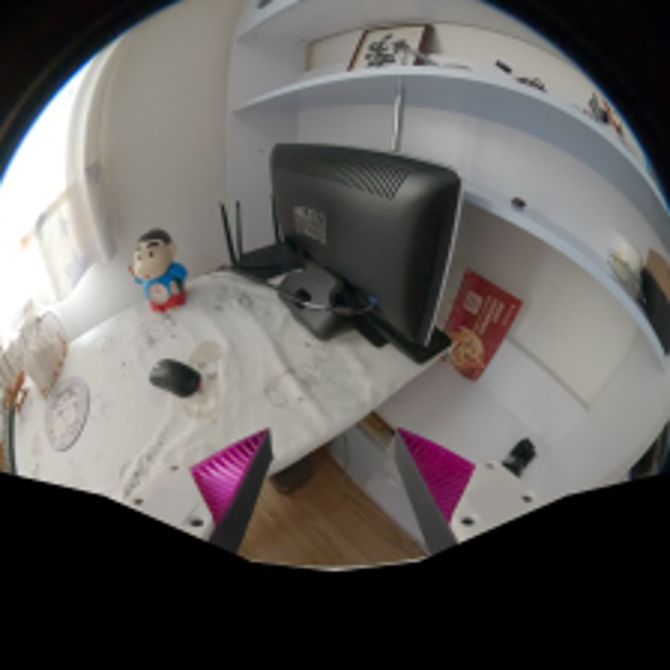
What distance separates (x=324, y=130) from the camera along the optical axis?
68.6 cm

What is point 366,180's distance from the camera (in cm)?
33.4

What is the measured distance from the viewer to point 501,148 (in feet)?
1.14

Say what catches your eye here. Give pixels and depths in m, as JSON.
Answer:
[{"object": "black monitor", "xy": [366, 219], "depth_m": 0.373}, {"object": "small figurine", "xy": [163, 273], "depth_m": 0.531}, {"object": "white desk", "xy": [285, 375], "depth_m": 0.498}, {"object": "red box", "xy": [480, 318], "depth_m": 0.616}, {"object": "small dark mouse", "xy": [177, 378], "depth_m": 0.433}]

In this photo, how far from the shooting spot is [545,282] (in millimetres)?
448

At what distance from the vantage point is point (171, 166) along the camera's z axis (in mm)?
614

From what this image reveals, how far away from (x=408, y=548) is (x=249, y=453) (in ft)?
4.63

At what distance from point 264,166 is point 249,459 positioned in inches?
39.26

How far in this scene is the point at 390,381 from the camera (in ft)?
1.67

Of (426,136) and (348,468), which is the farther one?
(348,468)

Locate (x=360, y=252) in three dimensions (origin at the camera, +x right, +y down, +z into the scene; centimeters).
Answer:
(4.2, -13.7, 42.7)

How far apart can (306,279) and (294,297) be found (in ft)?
0.19

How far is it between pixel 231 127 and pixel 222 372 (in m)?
0.80

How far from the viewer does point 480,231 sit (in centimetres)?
53.2

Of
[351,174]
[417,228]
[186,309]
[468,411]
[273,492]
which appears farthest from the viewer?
[273,492]

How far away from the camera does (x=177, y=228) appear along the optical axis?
0.78 metres

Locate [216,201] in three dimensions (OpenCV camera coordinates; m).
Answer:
(-0.441, -0.490, 0.811)

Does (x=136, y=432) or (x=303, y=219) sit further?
(x=303, y=219)
